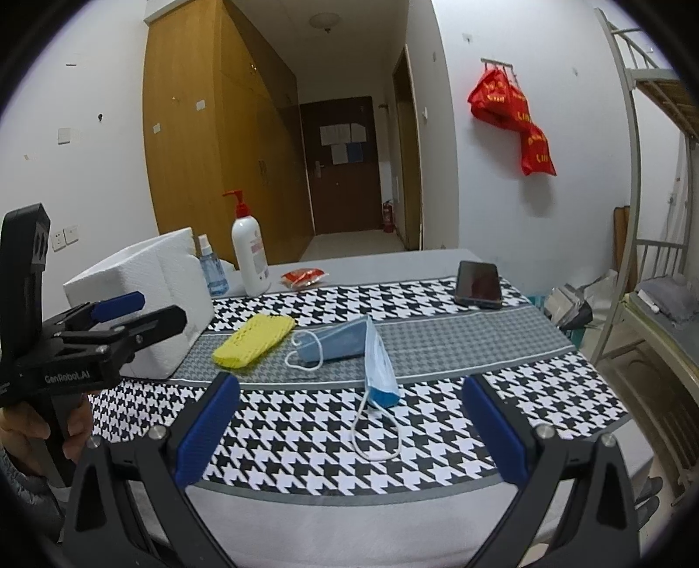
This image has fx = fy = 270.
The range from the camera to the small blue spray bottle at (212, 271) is 49.3 centimeters.
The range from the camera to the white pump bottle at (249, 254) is 44.6 centimeters.
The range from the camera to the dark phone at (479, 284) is 40.6 centimeters.
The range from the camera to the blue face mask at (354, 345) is 29.5 centimeters.
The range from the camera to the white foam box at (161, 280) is 28.6 centimeters.
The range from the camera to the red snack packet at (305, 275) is 47.9 centimeters.
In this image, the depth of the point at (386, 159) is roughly 346.5 centimeters.
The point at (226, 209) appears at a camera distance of 138.2 centimeters.
